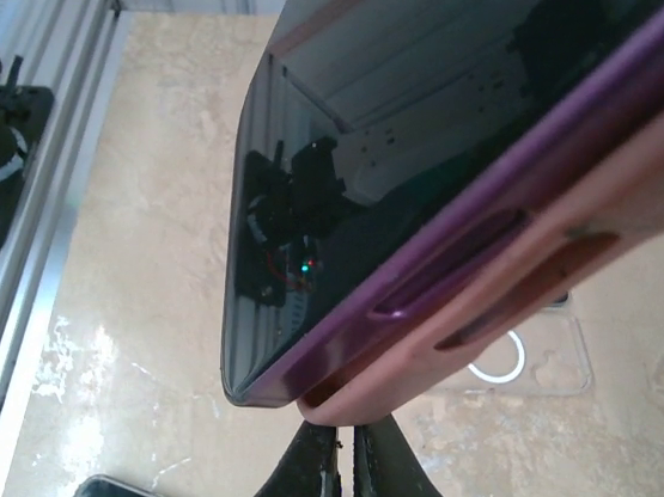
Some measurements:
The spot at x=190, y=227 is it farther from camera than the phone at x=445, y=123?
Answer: yep
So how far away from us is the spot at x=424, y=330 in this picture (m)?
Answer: about 0.07 meters
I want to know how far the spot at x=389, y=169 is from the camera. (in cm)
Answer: about 7 centimeters
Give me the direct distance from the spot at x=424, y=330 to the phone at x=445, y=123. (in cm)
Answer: about 3 centimeters
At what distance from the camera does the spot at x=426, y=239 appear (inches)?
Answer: about 2 inches
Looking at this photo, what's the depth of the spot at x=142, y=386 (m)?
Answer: about 0.37 meters
